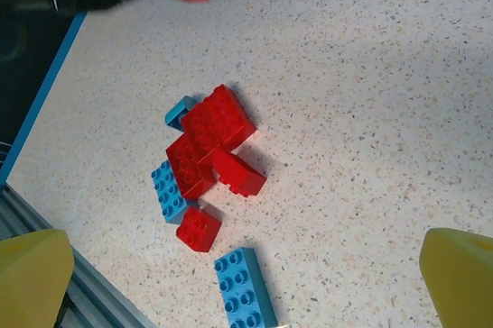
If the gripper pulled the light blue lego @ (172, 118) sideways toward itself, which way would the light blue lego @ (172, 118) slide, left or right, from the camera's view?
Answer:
Right.
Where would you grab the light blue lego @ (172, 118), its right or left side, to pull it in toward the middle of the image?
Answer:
Right.
